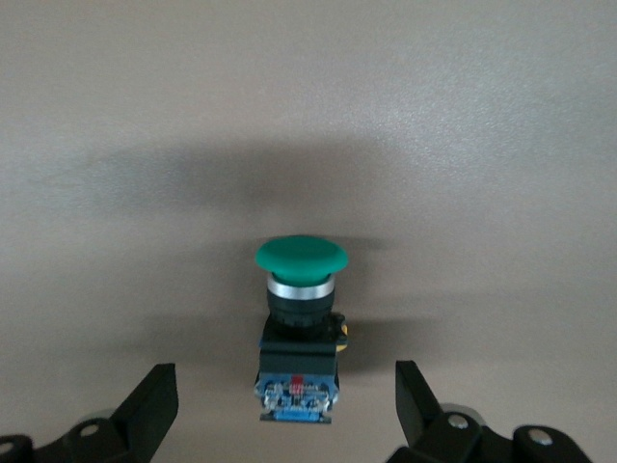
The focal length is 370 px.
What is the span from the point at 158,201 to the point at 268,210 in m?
0.05

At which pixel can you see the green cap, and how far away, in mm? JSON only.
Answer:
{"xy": [301, 258], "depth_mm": 150}

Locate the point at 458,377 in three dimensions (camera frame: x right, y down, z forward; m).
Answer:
(0.072, 0.071, 0.181)

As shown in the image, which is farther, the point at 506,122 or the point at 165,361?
the point at 165,361

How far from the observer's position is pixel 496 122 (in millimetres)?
155

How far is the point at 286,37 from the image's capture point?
155 mm

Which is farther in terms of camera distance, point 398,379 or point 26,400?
point 26,400

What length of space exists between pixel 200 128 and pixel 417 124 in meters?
0.10

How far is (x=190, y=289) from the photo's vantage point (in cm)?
18.3

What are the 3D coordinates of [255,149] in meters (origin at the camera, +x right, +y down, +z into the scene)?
(-0.024, -0.037, 0.166)

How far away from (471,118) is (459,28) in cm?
3.6

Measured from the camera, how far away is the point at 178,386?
0.20 metres

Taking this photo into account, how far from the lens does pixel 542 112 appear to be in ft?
0.50

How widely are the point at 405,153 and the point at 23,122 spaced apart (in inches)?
6.93

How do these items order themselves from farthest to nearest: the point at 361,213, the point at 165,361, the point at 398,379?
the point at 165,361, the point at 361,213, the point at 398,379

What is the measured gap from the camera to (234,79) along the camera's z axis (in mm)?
160

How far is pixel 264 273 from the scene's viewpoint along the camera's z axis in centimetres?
17.8

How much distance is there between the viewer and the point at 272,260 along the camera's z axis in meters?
0.15
